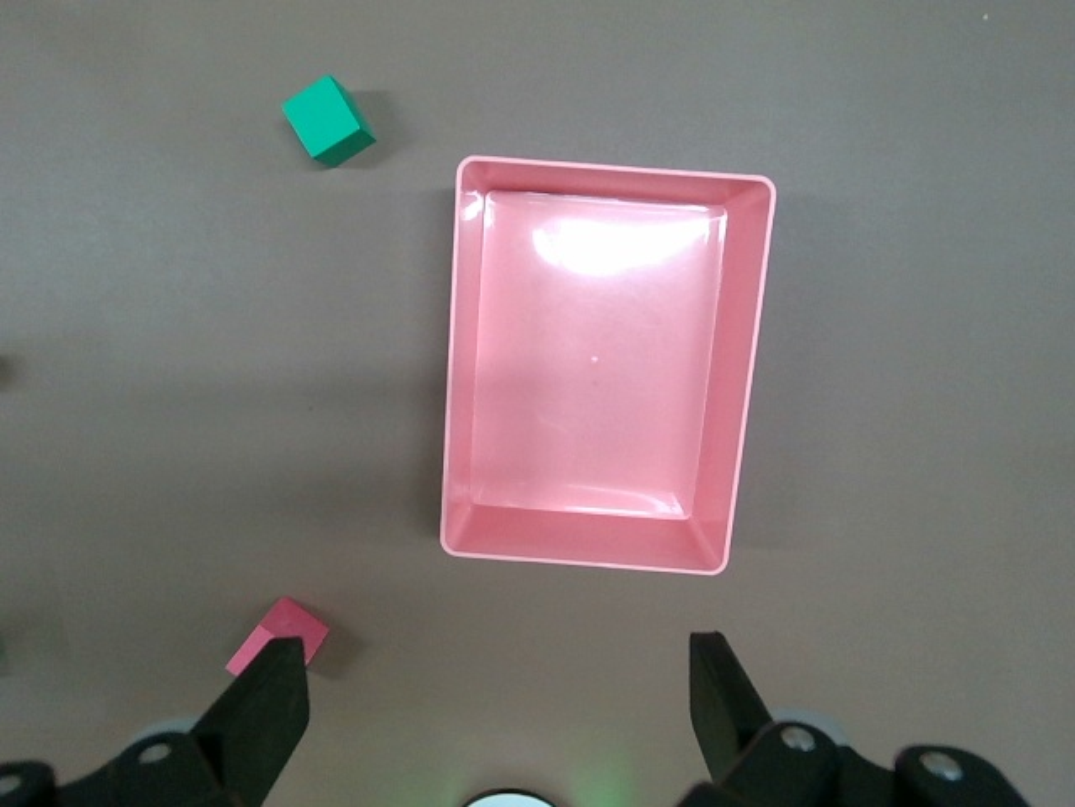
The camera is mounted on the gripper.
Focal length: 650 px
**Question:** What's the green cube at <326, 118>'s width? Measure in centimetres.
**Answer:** 5.6 centimetres

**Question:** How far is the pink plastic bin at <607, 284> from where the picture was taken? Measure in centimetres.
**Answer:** 59.8 centimetres

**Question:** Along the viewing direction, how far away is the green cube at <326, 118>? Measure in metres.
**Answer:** 0.534 metres

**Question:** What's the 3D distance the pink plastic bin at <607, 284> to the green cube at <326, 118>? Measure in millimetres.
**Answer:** 277 millimetres

